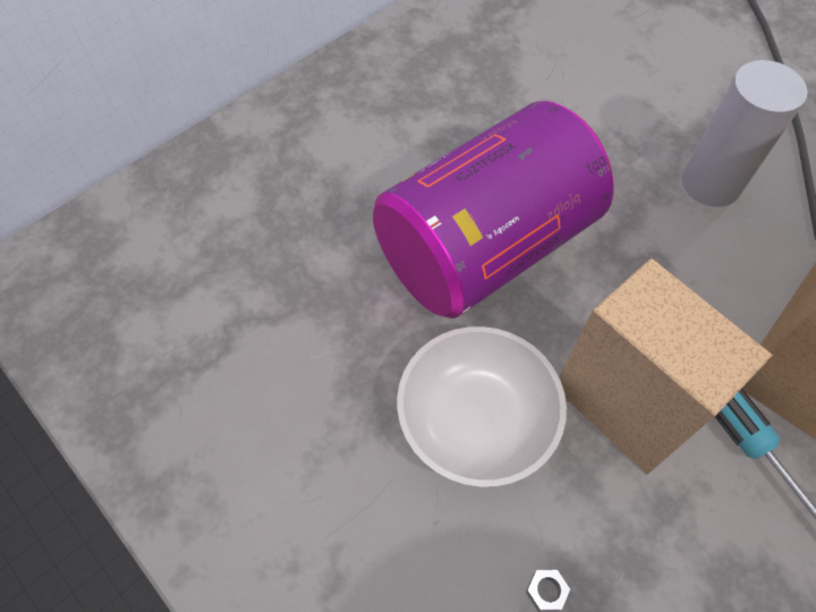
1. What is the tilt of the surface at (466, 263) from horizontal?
50°
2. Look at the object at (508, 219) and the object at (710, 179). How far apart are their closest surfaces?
2.7 in
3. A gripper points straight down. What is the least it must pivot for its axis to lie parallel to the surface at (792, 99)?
90°
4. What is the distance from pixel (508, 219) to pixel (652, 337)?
3.6 in
